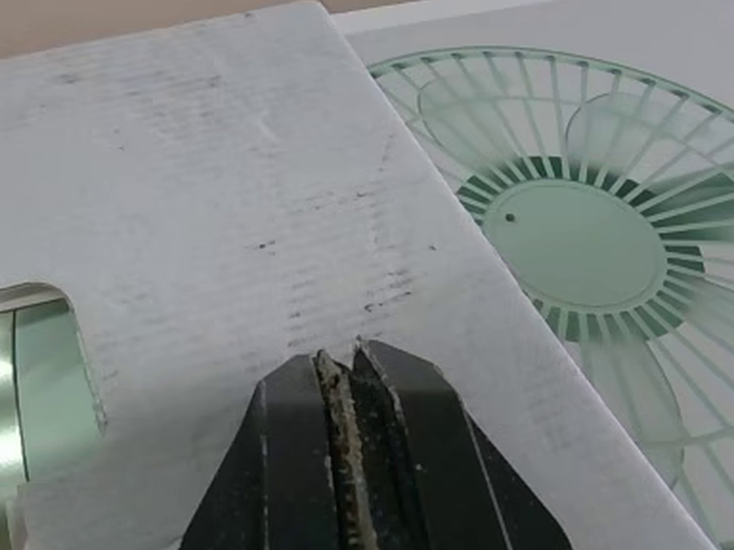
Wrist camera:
Which one's further back, pixel [411, 535] or pixel [582, 33]?
1. pixel [411, 535] 2. pixel [582, 33]
-> 2. pixel [582, 33]
If I'm looking through this camera, how far away is pixel [228, 291]?
1. 11 centimeters 2. 6 centimeters
-> 1. 11 centimeters
Tell me: pixel [67, 331] or pixel [715, 39], which is nearer the camera?
1. pixel [715, 39] 2. pixel [67, 331]
-> 2. pixel [67, 331]
In this photo, does pixel [27, 75] lie less than 8 centimeters from the point the shot was taken from?
1. Yes 2. No
-> 2. No
distance from camera to pixel [234, 258]?
1. 11 centimeters 2. 70 centimeters 3. 21 centimeters 4. 38 centimeters
-> 1. 11 centimeters
I want to know how far pixel [228, 291] is from pixel [67, 331].
1. 5 centimeters 2. 9 centimeters 3. 3 centimeters
-> 3. 3 centimeters
